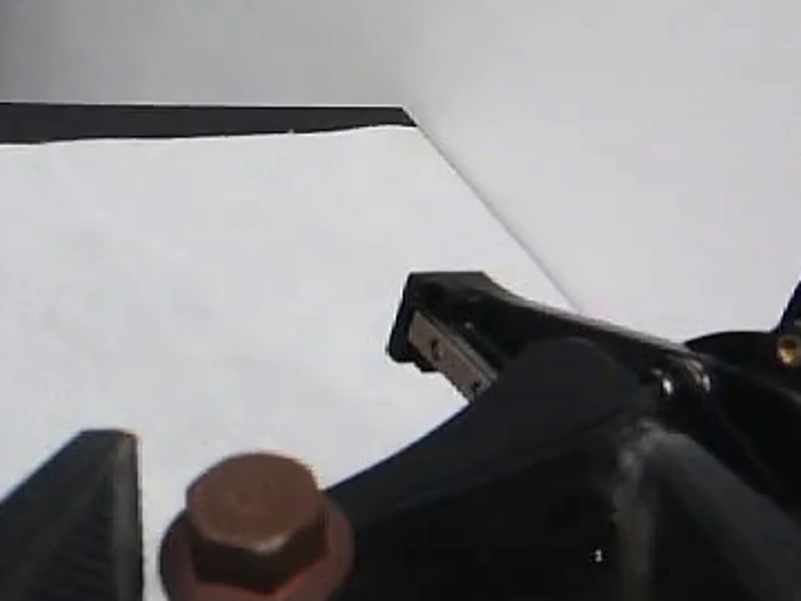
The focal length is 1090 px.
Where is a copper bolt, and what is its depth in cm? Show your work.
Location: (256, 553)
Opposite edges: (165, 540), (350, 540)
Size in pixels = 350 − 165 = 185 px
Physical size ≈ 2.0 cm
Distance from the camera = focal length × physical size ÷ size in pixels = 1090 × 2.0 ÷ 185 = 11.8 cm
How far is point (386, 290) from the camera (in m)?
0.748
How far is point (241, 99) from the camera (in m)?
1.103
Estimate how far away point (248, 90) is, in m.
1.096
